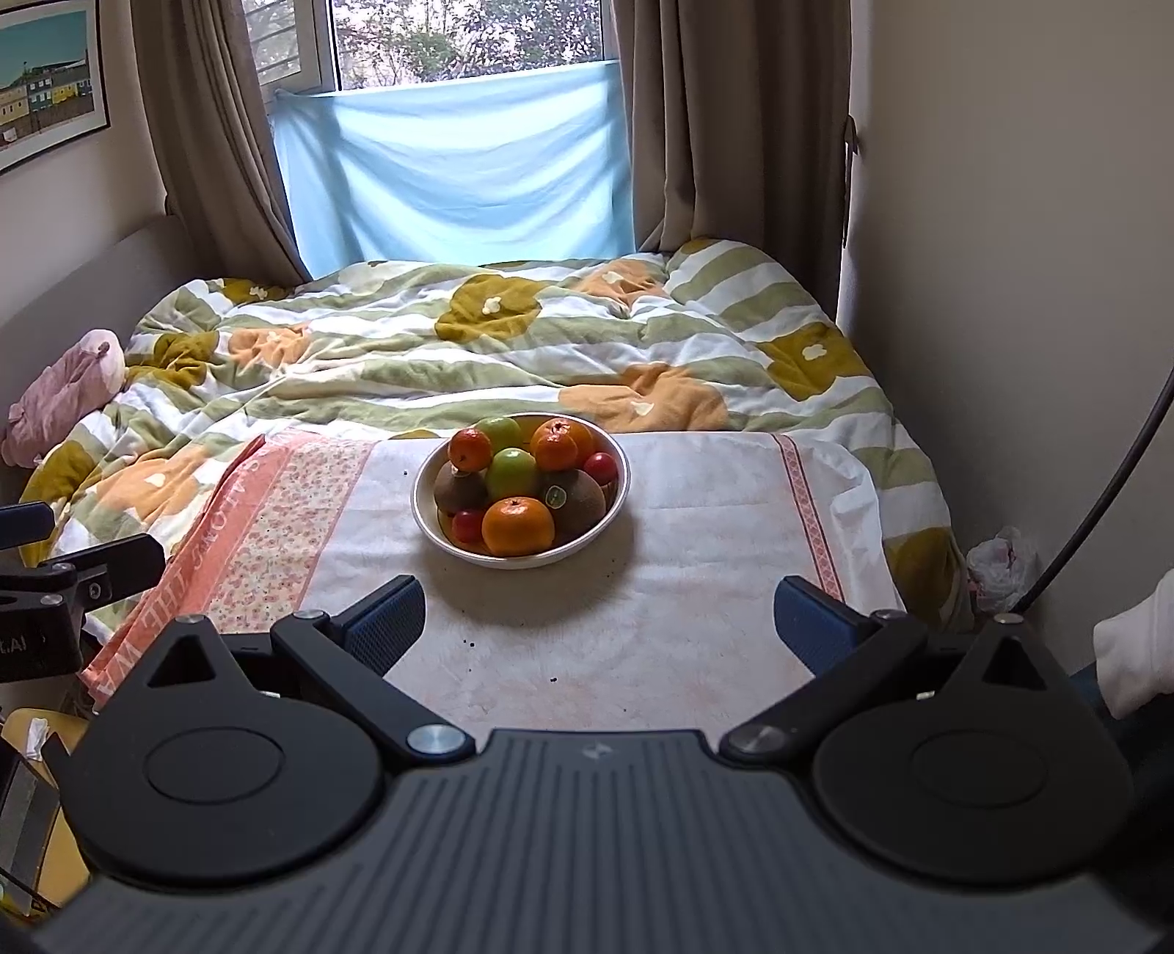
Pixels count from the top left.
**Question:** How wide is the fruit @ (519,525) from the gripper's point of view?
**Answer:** That'd be about 0.060 metres.

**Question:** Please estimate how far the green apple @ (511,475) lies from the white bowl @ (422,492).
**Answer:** ~0.093 metres

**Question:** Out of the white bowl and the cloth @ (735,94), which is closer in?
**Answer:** Should be the white bowl.

